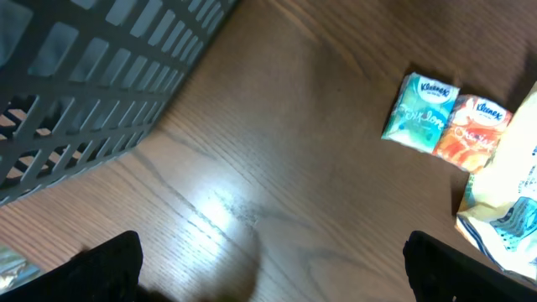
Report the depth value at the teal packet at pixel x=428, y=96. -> 281 millimetres
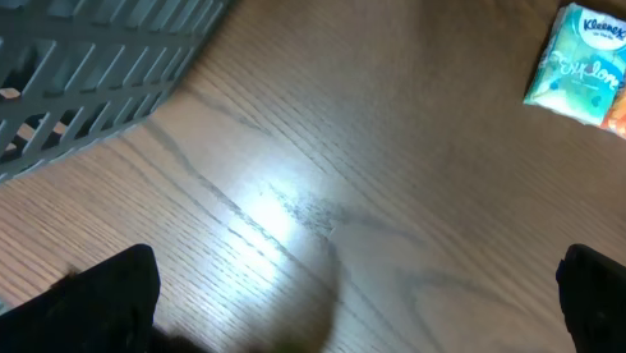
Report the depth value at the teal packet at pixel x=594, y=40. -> 281 millimetres
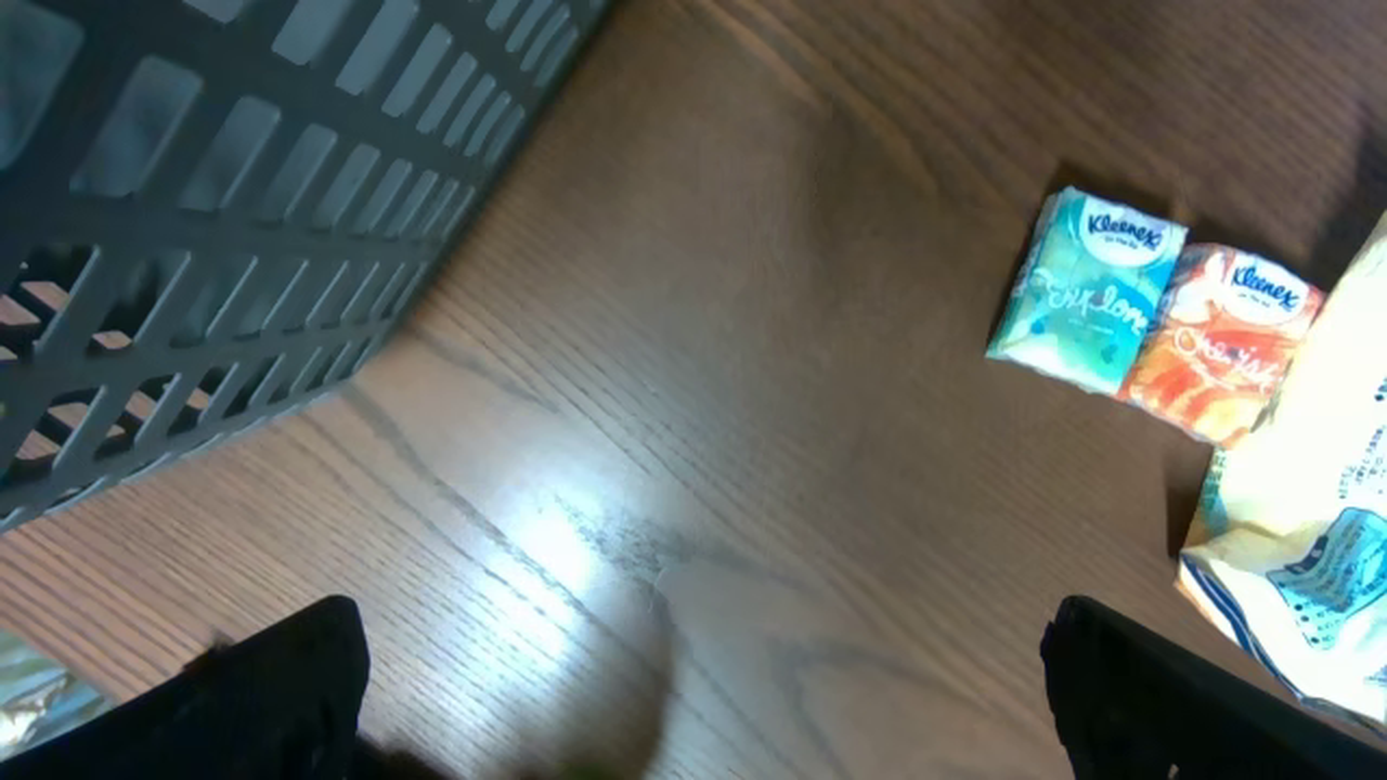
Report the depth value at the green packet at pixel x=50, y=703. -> 354 millimetres
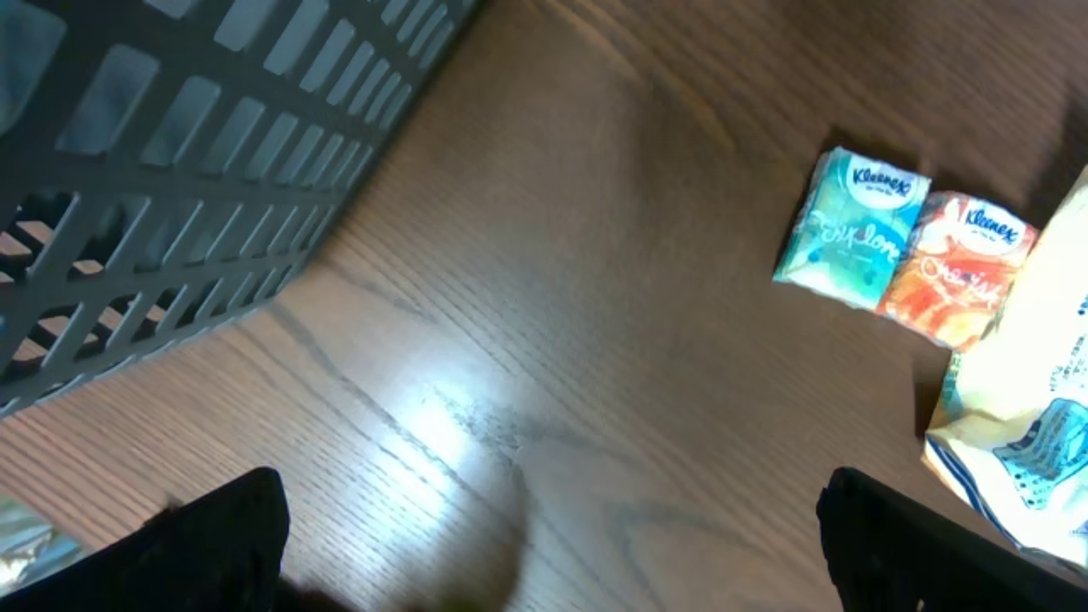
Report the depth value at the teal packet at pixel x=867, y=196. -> 281 millimetres
